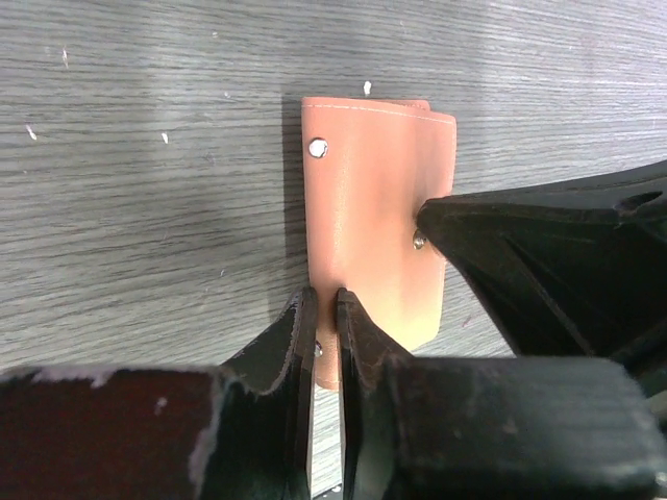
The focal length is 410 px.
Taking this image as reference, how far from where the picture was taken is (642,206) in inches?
3.67

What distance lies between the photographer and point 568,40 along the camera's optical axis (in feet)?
0.730

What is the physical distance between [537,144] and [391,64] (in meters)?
0.111

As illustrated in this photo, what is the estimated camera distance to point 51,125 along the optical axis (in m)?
0.113

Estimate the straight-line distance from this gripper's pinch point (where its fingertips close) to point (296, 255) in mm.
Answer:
25

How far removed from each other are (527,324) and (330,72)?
113mm

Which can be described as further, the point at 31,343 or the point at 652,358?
the point at 31,343

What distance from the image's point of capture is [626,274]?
98mm

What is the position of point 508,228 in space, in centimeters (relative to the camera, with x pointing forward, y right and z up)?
(12.5, 5.3, 0.7)

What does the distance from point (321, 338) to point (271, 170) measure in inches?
2.60

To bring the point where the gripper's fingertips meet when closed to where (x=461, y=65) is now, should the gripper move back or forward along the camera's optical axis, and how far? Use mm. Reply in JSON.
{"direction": "forward", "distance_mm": 37}

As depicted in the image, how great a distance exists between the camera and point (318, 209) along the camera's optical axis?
0.143 m

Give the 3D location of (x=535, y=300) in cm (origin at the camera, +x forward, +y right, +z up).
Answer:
(12.6, 6.2, -1.5)

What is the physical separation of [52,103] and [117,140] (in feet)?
0.058

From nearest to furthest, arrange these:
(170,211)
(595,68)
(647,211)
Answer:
1. (647,211)
2. (170,211)
3. (595,68)

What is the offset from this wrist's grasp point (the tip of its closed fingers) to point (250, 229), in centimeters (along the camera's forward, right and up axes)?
(0.2, -2.8, 2.7)

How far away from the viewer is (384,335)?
0.323 feet

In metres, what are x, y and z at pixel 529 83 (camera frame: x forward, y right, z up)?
(0.214, 0.103, 0.089)

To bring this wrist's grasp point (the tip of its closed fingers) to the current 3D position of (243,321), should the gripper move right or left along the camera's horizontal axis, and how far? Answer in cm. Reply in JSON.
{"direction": "left", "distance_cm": 3.2}

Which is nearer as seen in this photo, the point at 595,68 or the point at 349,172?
the point at 349,172

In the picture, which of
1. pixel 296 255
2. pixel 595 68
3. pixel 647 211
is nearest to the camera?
pixel 647 211

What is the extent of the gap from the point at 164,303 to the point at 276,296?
4.2 centimetres

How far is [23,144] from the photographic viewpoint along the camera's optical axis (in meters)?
0.111

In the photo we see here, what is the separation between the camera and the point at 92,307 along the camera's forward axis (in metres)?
0.129

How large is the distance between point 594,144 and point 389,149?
0.620 ft

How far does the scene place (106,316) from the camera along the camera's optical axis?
0.431ft

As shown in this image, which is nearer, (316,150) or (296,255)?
(316,150)
